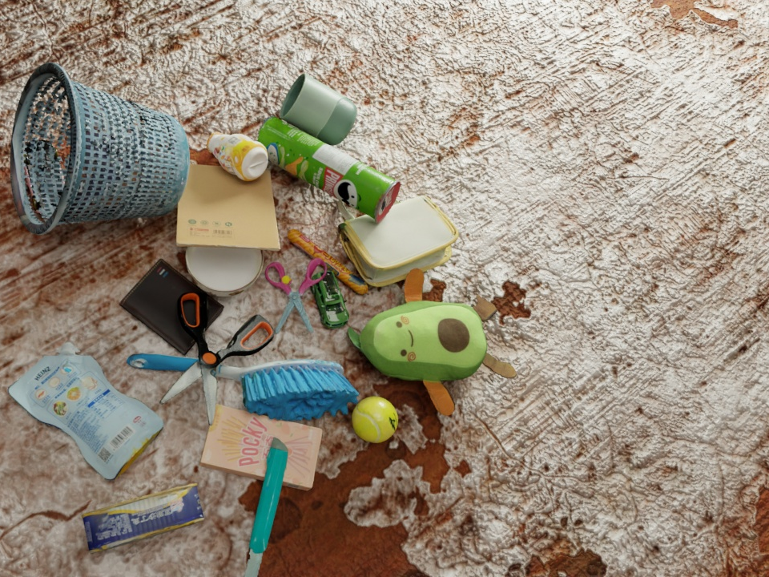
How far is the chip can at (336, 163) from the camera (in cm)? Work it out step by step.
Edge pixels: (259, 129), (393, 204)
Real size across the view ~ 24.1 cm
Apparent size = sqrt((393 - 259)**2 + (204 - 129)**2) = 154 px
Focal length ~ 740 px
Distance from the camera = focal length * real size / apparent size = 740 * 24.1 / 154 = 115.8 cm
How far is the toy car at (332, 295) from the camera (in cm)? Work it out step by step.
Edge pixels: (326, 271), (344, 325)
Real size across the view ~ 8.7 cm
Apparent size = sqrt((344 - 326)**2 + (325 - 271)**2) = 57 px
Distance from the camera = focal length * real size / apparent size = 740 * 8.7 / 57 = 112.9 cm
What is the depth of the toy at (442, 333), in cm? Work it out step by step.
Edge pixels: (412, 269), (513, 377)
Real size across the view ~ 21.9 cm
Apparent size = sqrt((513 - 412)**2 + (377 - 269)**2) = 148 px
Distance from the camera = focal length * real size / apparent size = 740 * 21.9 / 148 = 109.5 cm
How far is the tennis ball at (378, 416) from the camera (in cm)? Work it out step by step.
Edge pixels: (375, 395), (375, 443)
Real size across the view ~ 6.7 cm
Apparent size = 443 - 395 = 48 px
Distance from the camera = focal length * real size / apparent size = 740 * 6.7 / 48 = 103.3 cm
